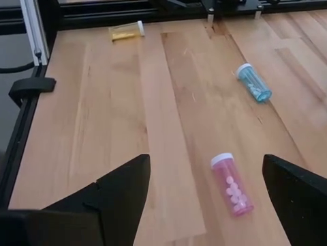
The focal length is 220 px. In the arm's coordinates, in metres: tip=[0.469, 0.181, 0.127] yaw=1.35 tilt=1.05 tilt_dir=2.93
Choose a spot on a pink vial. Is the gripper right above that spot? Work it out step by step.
Pink vial: at (231, 193)
Spot straight below the gripper: (200, 232)
Error right in the image: about 0.036 m
Error up in the image: about 0.038 m
Image right, in the arm's axes = (cos(yaw), sin(yaw)) = (cos(1.35), sin(1.35)) = (0.219, 0.976)
Image up, in the arm's axes = (-sin(yaw), cos(yaw)) = (-0.976, 0.219)
Move = error right * image right + error up * image up = 0.036 * (0.219, 0.976) + 0.038 * (-0.976, 0.219) = (-0.029, 0.043) m
Target = tip + move = (0.469, 0.181) + (-0.029, 0.043) = (0.440, 0.224) m
Length of the move = sqrt((-0.029)^2 + 0.043^2) = 0.052 m
Lined up (within 0.02 m)? 0.052 >= 0.02, so no
